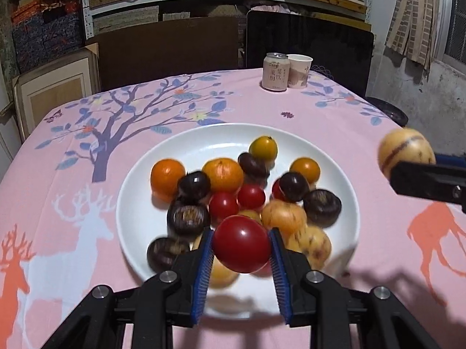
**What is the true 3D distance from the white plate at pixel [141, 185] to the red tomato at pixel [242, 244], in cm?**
Around 18.3 cm.

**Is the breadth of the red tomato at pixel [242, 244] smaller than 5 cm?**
Yes

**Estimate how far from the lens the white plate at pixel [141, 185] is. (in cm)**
I'd say 24.3 cm.

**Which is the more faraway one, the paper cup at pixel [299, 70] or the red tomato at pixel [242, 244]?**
The paper cup sits farther back.

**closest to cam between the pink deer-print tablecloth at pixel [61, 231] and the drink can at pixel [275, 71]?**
The pink deer-print tablecloth is in front.

